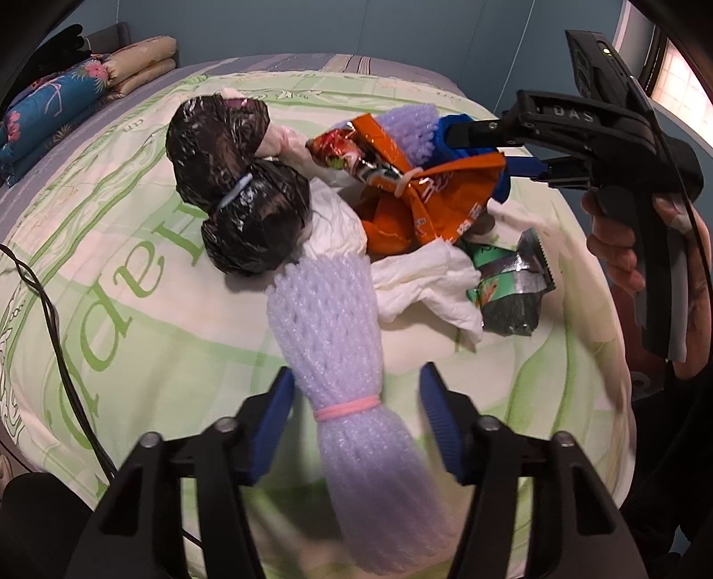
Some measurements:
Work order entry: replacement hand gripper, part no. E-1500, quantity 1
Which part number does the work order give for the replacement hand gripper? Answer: E-1500
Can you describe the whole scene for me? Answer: A pile of wrappers, crumpled white tissue, knotted black plastic and purple foam netting sits on a bed with a green and white patterned cover. Black gripper jaws reach in from the bottom, and a hand on the right holds another black gripper device over the pile. Folded fabrics are stacked at the far left, near a blue-grey wall.
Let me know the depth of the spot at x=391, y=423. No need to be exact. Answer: 10 cm
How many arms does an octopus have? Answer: An octopus has eight arms.
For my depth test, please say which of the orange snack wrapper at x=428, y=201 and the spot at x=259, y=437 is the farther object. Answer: the orange snack wrapper at x=428, y=201
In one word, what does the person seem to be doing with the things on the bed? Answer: Sorting
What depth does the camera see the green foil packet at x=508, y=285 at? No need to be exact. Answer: 15 cm
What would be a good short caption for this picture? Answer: Two grippers and a pile of wrappers on a bed
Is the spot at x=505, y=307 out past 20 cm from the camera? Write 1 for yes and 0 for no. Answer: 0
